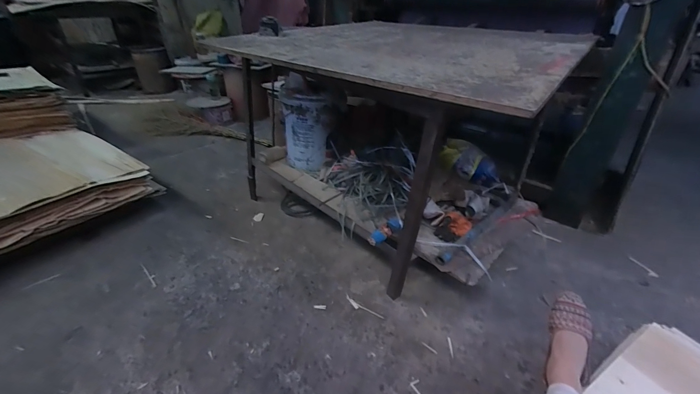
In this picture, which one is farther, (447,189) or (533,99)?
(447,189)

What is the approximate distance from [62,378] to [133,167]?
3.039 ft

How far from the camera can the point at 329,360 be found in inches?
39.18

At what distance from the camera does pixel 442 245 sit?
3.730 ft

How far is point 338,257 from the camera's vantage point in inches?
56.26

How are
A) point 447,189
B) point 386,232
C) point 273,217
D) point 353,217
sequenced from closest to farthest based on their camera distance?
point 386,232, point 353,217, point 447,189, point 273,217

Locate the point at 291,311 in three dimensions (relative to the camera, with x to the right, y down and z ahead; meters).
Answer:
(-0.211, 0.417, 1.151)

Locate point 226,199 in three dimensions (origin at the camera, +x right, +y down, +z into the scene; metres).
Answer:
(-0.709, 0.015, 1.827)

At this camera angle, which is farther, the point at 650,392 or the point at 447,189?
the point at 447,189

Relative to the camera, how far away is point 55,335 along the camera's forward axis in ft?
3.31

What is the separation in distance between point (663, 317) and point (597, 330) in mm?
310

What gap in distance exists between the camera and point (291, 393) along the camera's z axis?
2.995ft

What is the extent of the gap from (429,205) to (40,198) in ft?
5.01

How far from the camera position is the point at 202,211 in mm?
1644

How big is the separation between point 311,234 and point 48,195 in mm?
1078

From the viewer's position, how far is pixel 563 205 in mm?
1674

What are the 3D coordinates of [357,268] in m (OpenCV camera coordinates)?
(0.033, 0.305, 1.344)

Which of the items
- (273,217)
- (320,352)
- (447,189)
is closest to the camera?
(320,352)

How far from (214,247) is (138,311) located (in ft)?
1.23

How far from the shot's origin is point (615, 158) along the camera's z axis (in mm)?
2179

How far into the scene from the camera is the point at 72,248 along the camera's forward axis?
4.487ft

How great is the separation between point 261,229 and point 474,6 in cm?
187.0

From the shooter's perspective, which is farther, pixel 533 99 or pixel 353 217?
pixel 353 217
